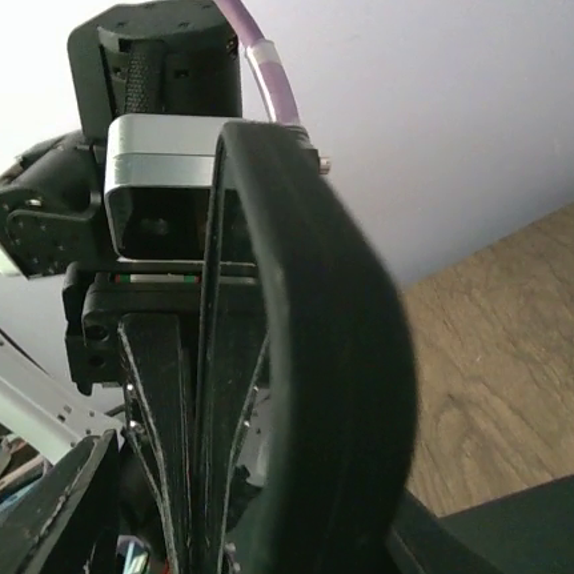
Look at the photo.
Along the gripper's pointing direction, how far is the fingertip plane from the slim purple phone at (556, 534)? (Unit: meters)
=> ~0.184 m.
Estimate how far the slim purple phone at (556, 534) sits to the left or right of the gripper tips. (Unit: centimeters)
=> Right by 22.9 cm.
